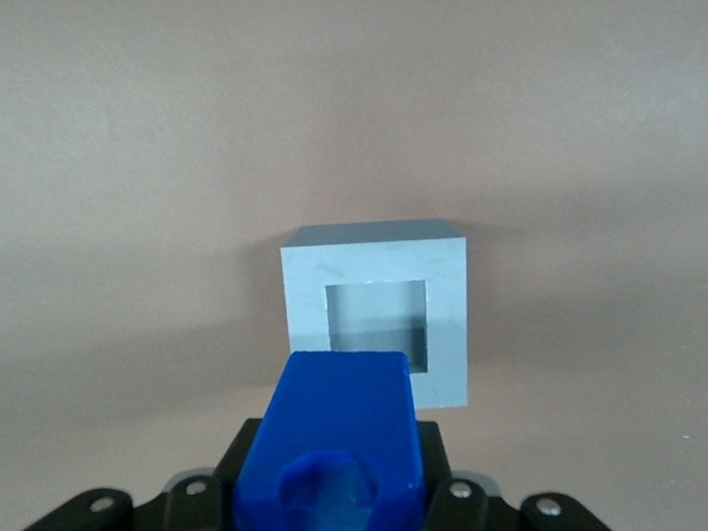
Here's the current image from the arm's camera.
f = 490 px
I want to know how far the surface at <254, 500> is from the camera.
10.8 cm
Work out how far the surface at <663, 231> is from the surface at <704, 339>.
8.7 cm
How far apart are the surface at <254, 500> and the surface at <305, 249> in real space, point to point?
14.1 cm
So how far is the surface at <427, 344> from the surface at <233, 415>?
16.6 cm
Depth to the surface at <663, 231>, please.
31.2 cm
